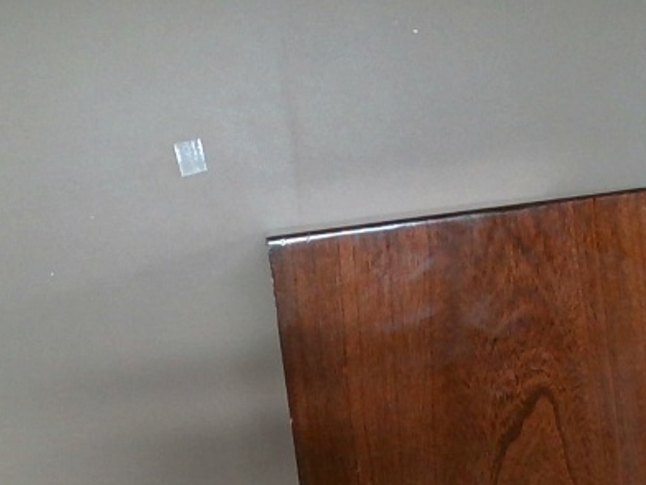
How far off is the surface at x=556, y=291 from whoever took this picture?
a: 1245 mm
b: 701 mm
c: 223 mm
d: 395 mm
d
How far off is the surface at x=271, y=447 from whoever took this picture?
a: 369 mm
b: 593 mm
b
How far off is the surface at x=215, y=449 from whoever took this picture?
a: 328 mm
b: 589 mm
b
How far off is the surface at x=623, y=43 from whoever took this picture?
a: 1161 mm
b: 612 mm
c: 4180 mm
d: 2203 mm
b
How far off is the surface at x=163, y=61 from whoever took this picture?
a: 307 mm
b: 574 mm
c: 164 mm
b
